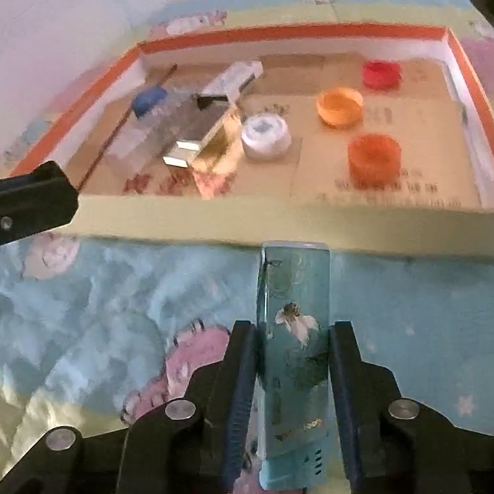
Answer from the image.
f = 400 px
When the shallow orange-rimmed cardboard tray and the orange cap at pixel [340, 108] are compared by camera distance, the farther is the orange cap.
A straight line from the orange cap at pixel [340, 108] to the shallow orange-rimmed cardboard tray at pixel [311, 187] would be 6.9 cm long.
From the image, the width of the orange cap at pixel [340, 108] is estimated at 3.0 cm.
